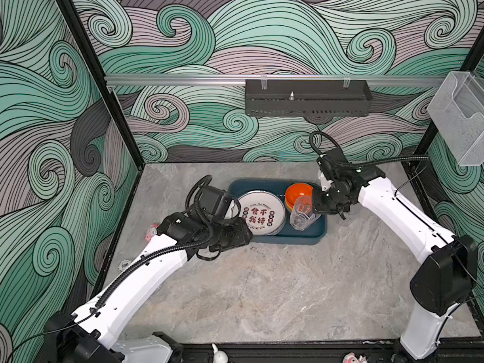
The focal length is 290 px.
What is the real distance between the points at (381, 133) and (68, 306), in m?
1.239
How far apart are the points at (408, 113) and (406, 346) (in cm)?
83.1
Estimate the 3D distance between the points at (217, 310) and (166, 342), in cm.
21.6
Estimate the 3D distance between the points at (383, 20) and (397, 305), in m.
0.854
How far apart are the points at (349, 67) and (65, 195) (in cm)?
96.9
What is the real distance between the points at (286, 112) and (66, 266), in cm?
85.9
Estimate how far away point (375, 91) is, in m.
1.040
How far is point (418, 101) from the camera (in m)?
1.074
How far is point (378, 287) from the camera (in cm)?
89.6
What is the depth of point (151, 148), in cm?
123.9
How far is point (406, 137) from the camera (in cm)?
120.5
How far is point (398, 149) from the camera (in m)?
1.257
